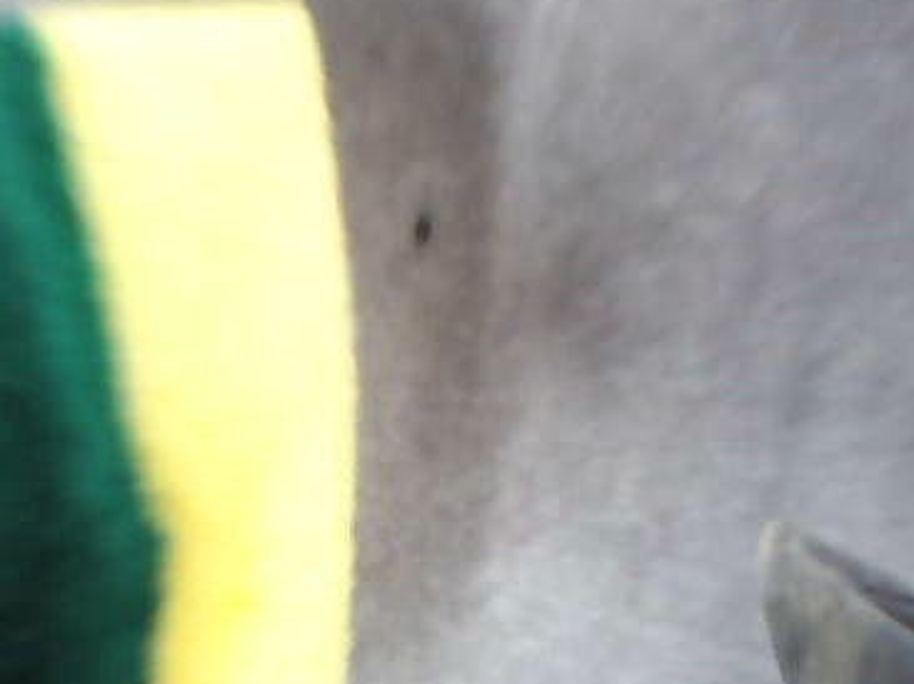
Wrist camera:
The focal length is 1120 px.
* **required end effector move to reach the sponge:** left 2.0cm; up 1.9cm; back 2.8cm
